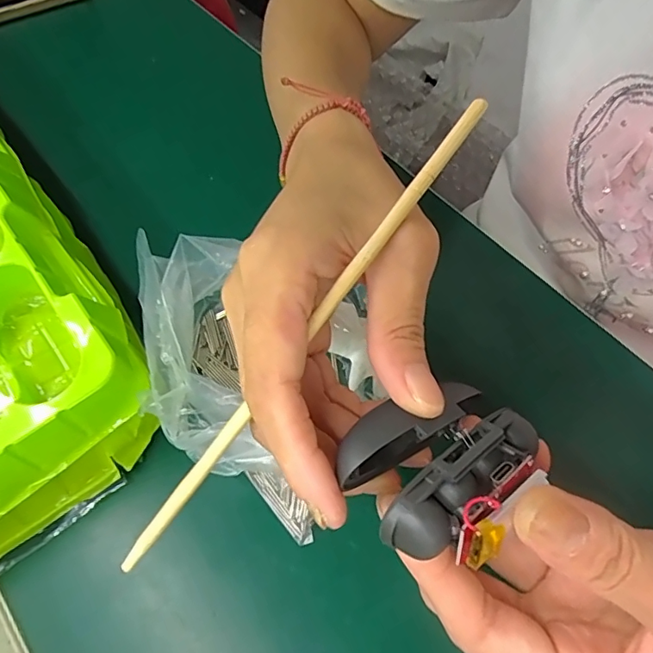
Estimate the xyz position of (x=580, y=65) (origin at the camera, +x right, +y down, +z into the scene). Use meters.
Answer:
(0.118, -0.122, 0.230)

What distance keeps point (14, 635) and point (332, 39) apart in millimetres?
326

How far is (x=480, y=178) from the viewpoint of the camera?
0.938 m

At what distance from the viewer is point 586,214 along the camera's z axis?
0.267m

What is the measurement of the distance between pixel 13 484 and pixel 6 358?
56mm

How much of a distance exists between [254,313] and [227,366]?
0.113 m

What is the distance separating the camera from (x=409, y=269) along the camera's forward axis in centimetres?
16.1

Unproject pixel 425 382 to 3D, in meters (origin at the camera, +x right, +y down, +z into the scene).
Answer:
(0.030, 0.017, 0.152)

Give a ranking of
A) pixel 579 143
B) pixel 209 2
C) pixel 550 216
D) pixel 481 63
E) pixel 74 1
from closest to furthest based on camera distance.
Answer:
pixel 579 143
pixel 550 216
pixel 74 1
pixel 481 63
pixel 209 2

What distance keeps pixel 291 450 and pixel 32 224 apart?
184mm

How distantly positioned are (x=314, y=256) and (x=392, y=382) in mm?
46

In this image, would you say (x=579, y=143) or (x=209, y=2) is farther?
(x=209, y=2)

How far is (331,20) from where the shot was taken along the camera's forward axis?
0.935 ft

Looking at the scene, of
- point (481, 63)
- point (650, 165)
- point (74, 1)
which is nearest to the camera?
point (650, 165)

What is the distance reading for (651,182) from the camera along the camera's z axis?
229 mm

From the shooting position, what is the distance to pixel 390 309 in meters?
0.162

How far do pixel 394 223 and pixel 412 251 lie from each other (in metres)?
0.011

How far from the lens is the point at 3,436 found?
0.577ft

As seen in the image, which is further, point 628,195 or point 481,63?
point 481,63

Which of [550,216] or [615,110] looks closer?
[615,110]

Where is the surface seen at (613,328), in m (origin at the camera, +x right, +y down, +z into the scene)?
(0.187, 0.001, 0.320)

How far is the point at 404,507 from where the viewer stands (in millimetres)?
135

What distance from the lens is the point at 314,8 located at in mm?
301
